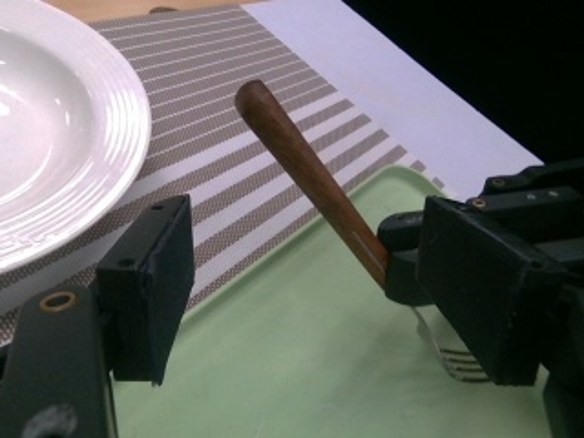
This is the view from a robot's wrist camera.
### What's the depth to the fork at pixel column 309, row 174?
121 mm

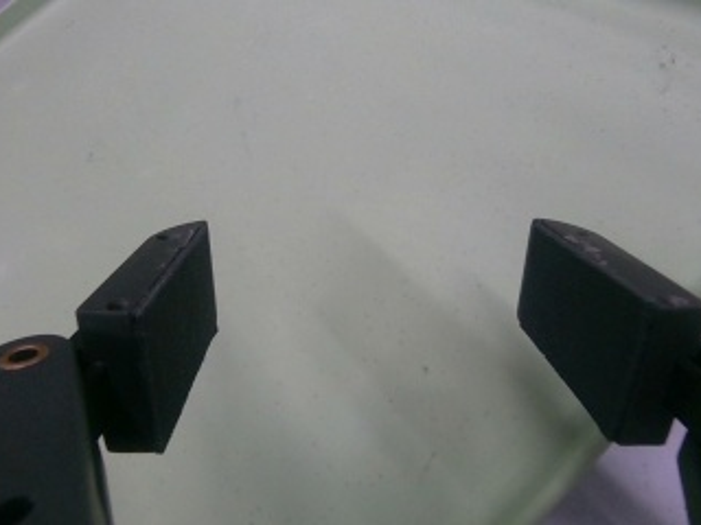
### What's the depth to the spot at column 62, row 346?
68 mm

